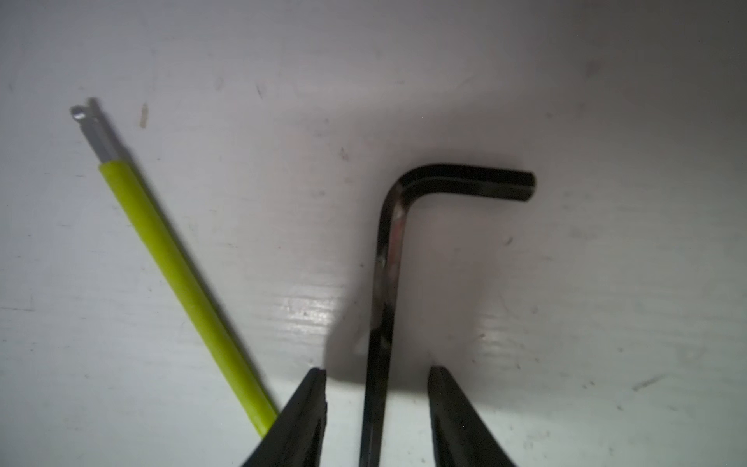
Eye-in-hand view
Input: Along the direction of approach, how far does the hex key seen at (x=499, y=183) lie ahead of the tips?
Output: The hex key seen at (x=499, y=183): 1.2 cm.
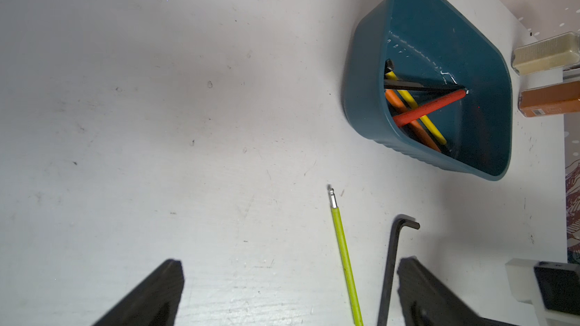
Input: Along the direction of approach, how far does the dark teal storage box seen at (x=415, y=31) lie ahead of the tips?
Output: The dark teal storage box seen at (x=415, y=31): 24.9 cm.
